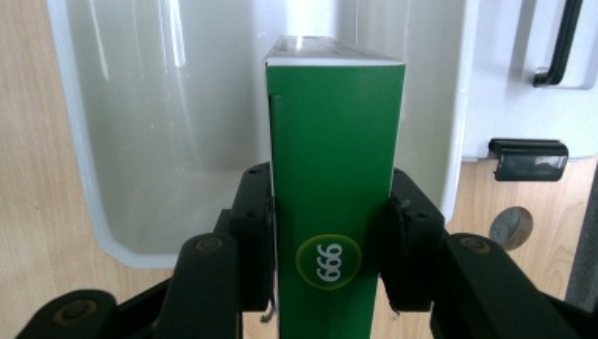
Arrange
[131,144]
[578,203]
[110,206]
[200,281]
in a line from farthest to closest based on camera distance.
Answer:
[578,203] → [131,144] → [110,206] → [200,281]

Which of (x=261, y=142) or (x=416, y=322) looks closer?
(x=261, y=142)

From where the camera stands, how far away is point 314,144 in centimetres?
8.0

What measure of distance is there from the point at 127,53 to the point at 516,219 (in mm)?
383

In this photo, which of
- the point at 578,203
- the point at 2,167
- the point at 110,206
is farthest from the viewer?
the point at 578,203

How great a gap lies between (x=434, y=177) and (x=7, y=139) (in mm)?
302

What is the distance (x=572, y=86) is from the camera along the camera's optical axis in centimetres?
28.6

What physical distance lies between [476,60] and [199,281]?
27.6 centimetres

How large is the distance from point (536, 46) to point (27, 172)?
1.346 ft

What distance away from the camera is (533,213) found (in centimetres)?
34.5

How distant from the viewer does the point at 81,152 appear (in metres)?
0.143

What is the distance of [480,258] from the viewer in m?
0.069

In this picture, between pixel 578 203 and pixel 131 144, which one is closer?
pixel 131 144

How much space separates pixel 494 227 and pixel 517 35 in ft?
0.599

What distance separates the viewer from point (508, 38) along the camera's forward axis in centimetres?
26.3

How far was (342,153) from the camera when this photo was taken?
8.1cm

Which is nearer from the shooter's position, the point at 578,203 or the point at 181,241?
the point at 181,241

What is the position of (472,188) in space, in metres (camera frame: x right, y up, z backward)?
(0.166, -0.018, -0.326)

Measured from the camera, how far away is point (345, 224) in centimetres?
8.7

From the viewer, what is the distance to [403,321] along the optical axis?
1.161 ft

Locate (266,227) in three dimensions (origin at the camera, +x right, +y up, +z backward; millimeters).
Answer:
(-8, -14, -81)

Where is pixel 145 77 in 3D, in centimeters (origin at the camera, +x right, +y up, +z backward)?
(-11.4, 6.9, -25.2)

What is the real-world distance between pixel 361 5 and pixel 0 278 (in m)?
0.367
